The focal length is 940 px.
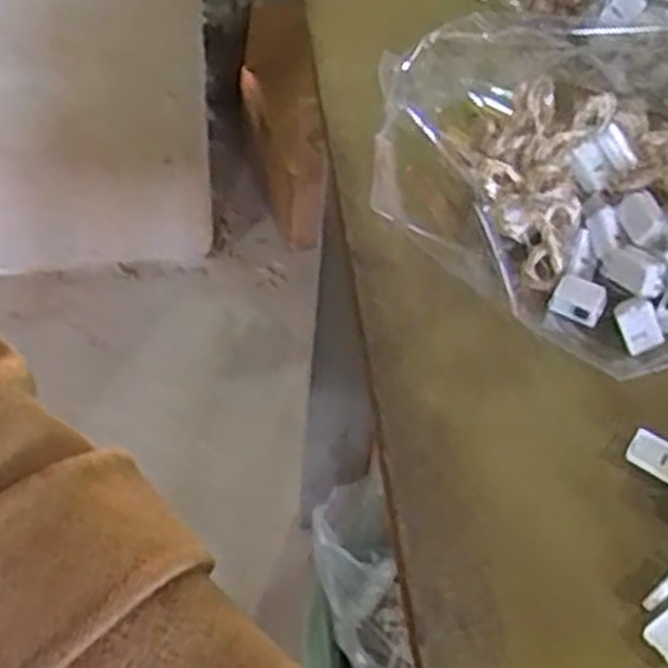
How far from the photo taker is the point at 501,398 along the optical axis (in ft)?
1.469

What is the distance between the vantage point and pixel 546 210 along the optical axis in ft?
1.563

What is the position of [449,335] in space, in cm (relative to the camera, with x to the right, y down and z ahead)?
(5.9, 0.1, 47.2)

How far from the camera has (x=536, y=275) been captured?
49.6 cm

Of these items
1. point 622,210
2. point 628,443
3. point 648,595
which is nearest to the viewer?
point 648,595

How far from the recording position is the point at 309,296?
1.416 m

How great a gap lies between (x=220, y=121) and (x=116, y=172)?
0.323 metres

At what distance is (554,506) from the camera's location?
16.14 inches

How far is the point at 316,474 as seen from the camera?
107.9 centimetres

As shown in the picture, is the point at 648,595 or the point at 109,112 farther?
the point at 109,112

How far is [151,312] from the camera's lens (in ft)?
4.726

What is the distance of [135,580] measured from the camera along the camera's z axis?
0.275 metres

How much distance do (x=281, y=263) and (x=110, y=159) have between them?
306 millimetres

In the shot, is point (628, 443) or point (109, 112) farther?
point (109, 112)

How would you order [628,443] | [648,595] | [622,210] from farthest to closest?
[622,210]
[628,443]
[648,595]

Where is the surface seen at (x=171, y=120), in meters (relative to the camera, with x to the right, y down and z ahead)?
(-0.208, -0.276, 1.257)

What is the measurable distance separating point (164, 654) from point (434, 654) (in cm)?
13.9

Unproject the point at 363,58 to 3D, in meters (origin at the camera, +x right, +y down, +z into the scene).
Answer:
(0.020, -0.174, 0.604)

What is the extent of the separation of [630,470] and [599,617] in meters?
0.078

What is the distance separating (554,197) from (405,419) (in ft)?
0.457

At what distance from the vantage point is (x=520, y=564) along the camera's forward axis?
390 mm

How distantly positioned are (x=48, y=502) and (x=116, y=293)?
119.1 centimetres
